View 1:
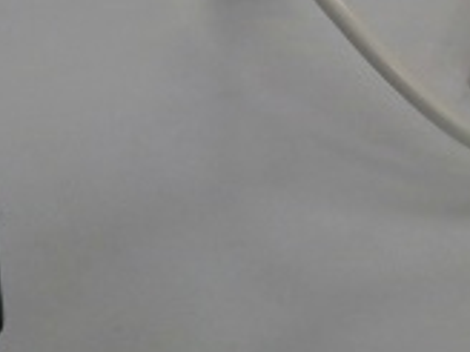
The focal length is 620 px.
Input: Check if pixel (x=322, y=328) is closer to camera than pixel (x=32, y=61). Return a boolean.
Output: True
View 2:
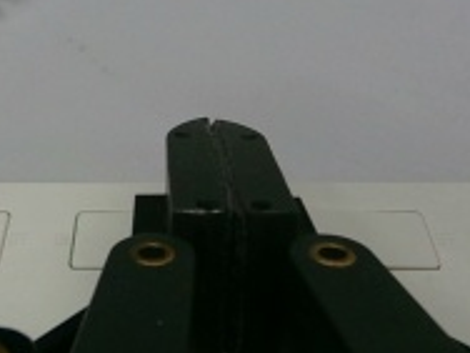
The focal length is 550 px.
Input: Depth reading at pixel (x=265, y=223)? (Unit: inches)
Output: 2.9 inches.
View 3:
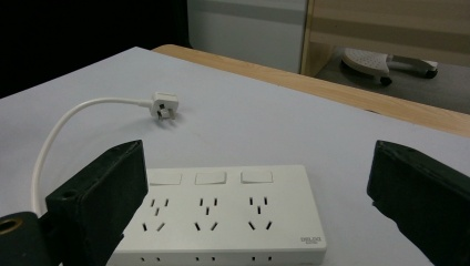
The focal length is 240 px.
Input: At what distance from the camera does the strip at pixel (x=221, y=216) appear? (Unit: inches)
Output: 7.9 inches.
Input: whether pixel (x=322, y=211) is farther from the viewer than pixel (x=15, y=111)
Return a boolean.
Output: False
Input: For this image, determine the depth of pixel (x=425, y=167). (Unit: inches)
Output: 2.7 inches.
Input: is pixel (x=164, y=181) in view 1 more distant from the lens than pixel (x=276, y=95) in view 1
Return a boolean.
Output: False
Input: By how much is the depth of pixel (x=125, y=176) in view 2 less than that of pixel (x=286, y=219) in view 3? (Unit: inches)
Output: 1.7 inches.
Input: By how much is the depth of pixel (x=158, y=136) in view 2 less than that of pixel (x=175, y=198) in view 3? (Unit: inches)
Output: 2.1 inches.
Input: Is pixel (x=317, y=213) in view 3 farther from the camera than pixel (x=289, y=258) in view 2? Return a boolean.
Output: True
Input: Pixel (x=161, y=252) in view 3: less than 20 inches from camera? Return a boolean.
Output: True
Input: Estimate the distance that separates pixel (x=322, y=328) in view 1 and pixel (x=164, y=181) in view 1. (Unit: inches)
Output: 2.8 inches.
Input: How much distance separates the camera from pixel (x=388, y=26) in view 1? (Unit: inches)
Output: 11.3 inches.
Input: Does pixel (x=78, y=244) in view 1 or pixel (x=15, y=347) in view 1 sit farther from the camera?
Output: Pixel (x=78, y=244) in view 1.
